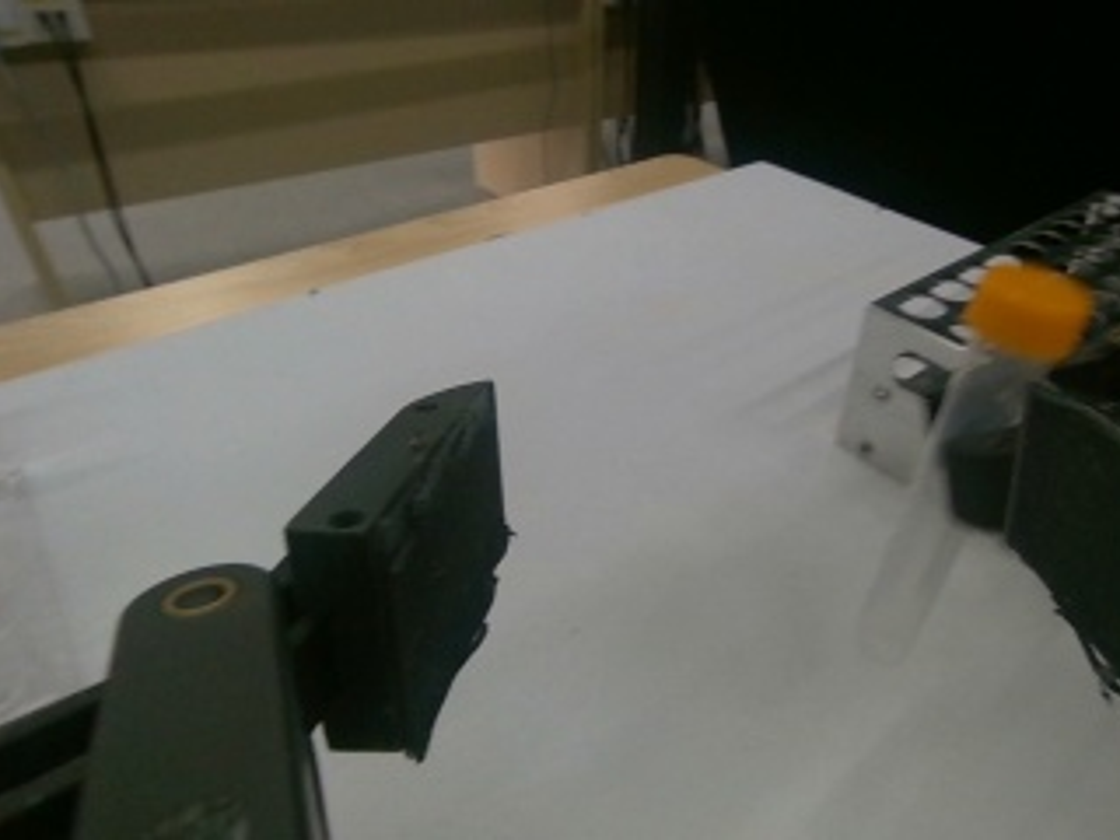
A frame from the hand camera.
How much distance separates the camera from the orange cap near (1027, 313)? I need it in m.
0.140

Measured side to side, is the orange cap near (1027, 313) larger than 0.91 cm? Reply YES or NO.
YES

